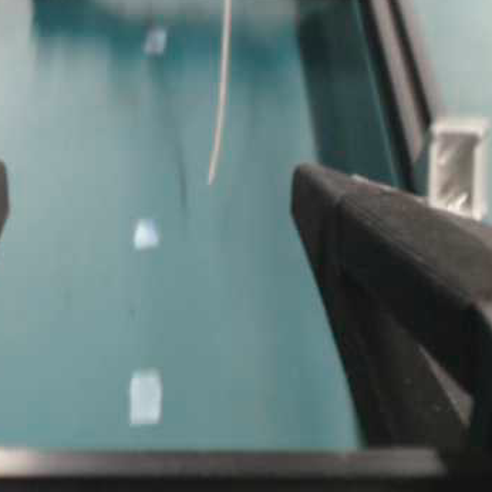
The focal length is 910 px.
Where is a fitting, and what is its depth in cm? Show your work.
Pixel: (460, 167)
Opposite edges: (429, 167), (487, 168)
Size in pixels = √((487 − 429)² + (168 − 167)²) = 58 px
Physical size ≈ 2.1 cm
Depth = focal length × physical size / size in pixels = 910 × 2.1 / 58 = 32.9 cm
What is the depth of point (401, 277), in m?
0.110
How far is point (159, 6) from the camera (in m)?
0.466
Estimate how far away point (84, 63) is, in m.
0.433
